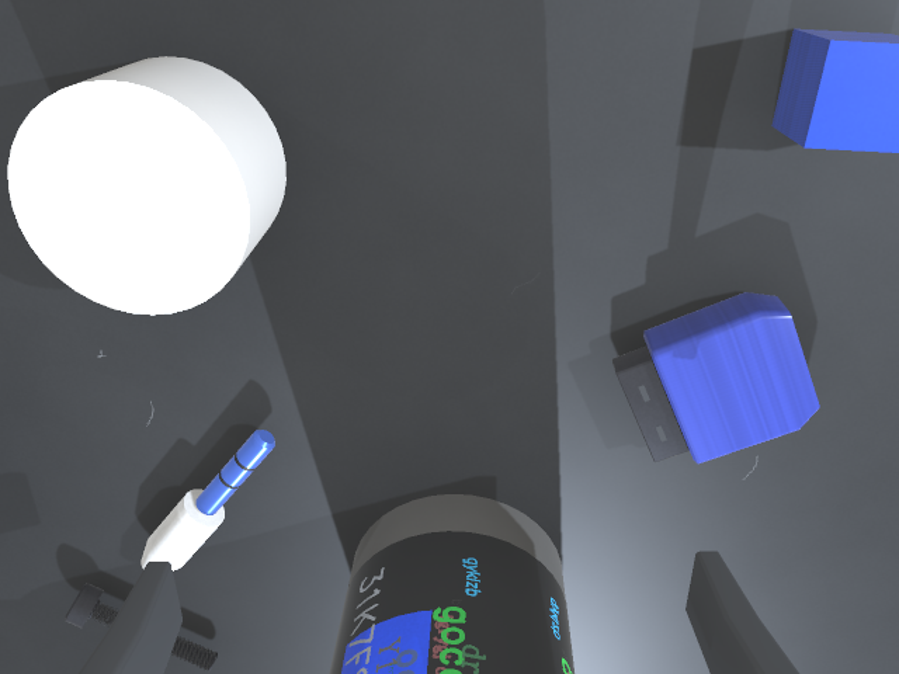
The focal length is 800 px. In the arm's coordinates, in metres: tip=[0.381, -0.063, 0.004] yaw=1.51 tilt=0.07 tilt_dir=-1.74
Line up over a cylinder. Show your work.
Cylinder: pixel (148, 183)
Going straight down, the gripper lands at: (445, 457)
Offset right in the picture ≈ -0.054 m
Offset up in the picture ≈ 0.081 m
Picture right, in the arm's axes = (cos(yaw), sin(yaw)) = (cos(1.51), sin(1.51)) = (0.061, 0.998)
Picture up, in the arm's axes = (-sin(yaw), cos(yaw)) = (-0.998, 0.061)
Move = offset right × picture right + offset up × picture up = -0.054 × (0.061, 0.998) + 0.081 × (-0.998, 0.061) = (-0.084, -0.049) m
Target = tip + move = (0.381, -0.063) + (-0.084, -0.049) = (0.297, -0.112) m
Length of the move = √((-0.084)² + (-0.049)²) = 0.097 m
Lined up already (within 0.02 m)? 0.097 ≥ 0.02, so no
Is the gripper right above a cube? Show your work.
Cube: pixel (840, 91)
Going straight down, the gripper lands at: (445, 457)
Offset right in the picture ≈ 0.072 m
Offset up in the picture ≈ 0.097 m
Picture right, in the arm's axes = (cos(yaw), sin(yaw)) = (cos(1.51), sin(1.51)) = (0.061, 0.998)
Picture up, in the arm's axes = (-sin(yaw), cos(yaw)) = (-0.998, 0.061)
Move = offset right × picture right + offset up × picture up = 0.072 × (0.061, 0.998) + 0.097 × (-0.998, 0.061) = (-0.092, 0.078) m
Target = tip + move = (0.381, -0.063) + (-0.092, 0.078) = (0.289, 0.015) m
Length of the move = √((-0.092)² + 0.078²) = 0.121 m
Lined up (within 0.02 m)? 0.121 ≥ 0.02, so no
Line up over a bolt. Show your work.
Bolt: pixel (106, 614)
Going straight down, the gripper lands at: (445, 457)
Offset right in the picture ≈ -0.098 m
Offset up in the picture ≈ -0.053 m
Picture right, in the arm's axes = (cos(yaw), sin(yaw)) = (cos(1.51), sin(1.51)) = (0.061, 0.998)
Picture up, in the arm's axes = (-sin(yaw), cos(yaw)) = (-0.998, 0.061)
Move = offset right × picture right + offset up × picture up = -0.098 × (0.061, 0.998) + (-0.053) × (-0.998, 0.061) = (0.047, -0.101) m
Target = tip + move = (0.381, -0.063) + (0.047, -0.101) = (0.428, -0.164) m
Length of the move = √(0.047² + (-0.101)²) = 0.111 m
Lined up already (within 0.02 m)? 0.111 ≥ 0.02, so no
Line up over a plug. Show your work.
Plug: pixel (204, 506)
Going straight down, the gripper lands at: (445, 457)
Offset right in the picture ≈ -0.063 m
Offset up in the picture ≈ -0.011 m
Picture right, in the arm's axes = (cos(yaw), sin(yaw)) = (cos(1.51), sin(1.51)) = (0.061, 0.998)
Picture up, in the arm's axes = (-sin(yaw), cos(yaw)) = (-0.998, 0.061)
Move = offset right × picture right + offset up × picture up = -0.063 × (0.061, 0.998) + (-0.011) × (-0.998, 0.061) = (0.007, -0.064) m
Target = tip + move = (0.381, -0.063) + (0.007, -0.064) = (0.388, -0.127) m
Length of the move = √(0.007² + (-0.064)²) = 0.064 m
Lined up already (within 0.02 m)? 0.064 ≥ 0.02, so no
